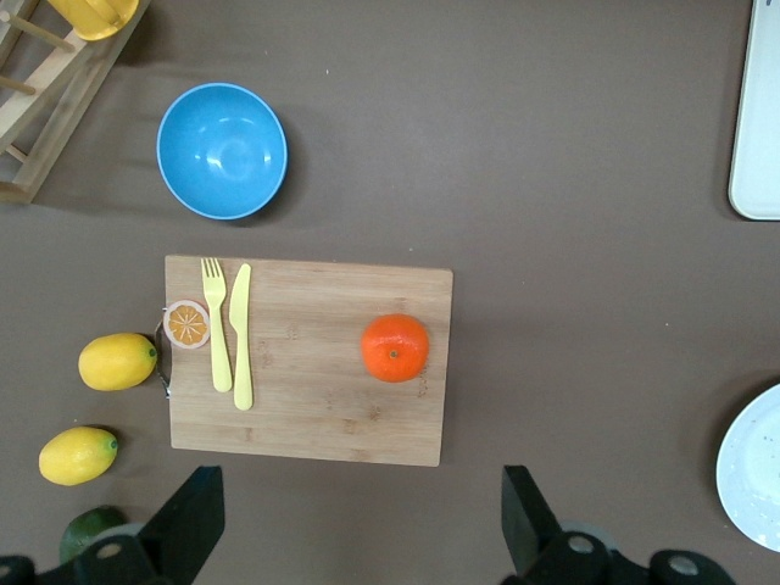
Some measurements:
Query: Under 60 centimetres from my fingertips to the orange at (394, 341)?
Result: Yep.
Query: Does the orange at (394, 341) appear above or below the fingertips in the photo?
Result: Above.
